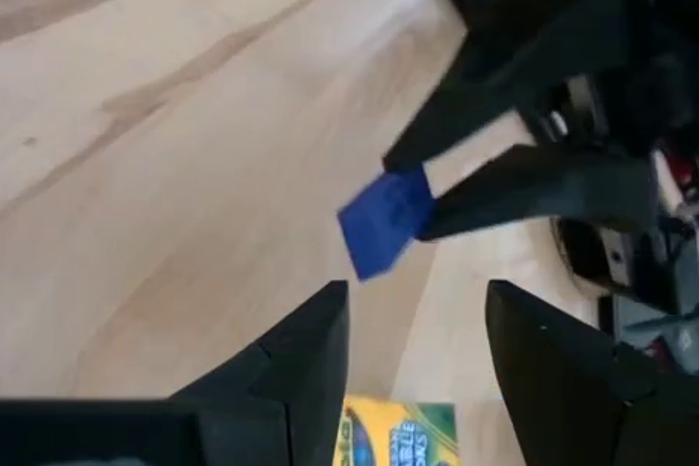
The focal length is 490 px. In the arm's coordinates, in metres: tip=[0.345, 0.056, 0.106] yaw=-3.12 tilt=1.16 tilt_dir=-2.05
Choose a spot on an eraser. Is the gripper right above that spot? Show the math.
Eraser: at (386, 223)
Where the gripper would land: (156, 383)
Error right in the picture ≈ 0.005 m
Error up in the picture ≈ 0.026 m
Picture right, in the arm's axes = (cos(yaw), sin(yaw)) = (cos(-3.12), sin(-3.12)) = (-1.000, -0.022)
Picture up, in the arm's axes = (-sin(yaw), cos(yaw)) = (0.022, -1.000)
Move = error right × picture right + error up × picture up = 0.005 × (-1.000, -0.022) + 0.026 × (0.022, -1.000) = (-0.004, -0.026) m
Target = tip + move = (0.345, 0.056) + (-0.004, -0.026) = (0.341, 0.030) m
Distance to move = √((-0.004)² + (-0.026)²) = 0.026 m
Lined up (within 0.02 m)? 0.026 ≥ 0.02, so no
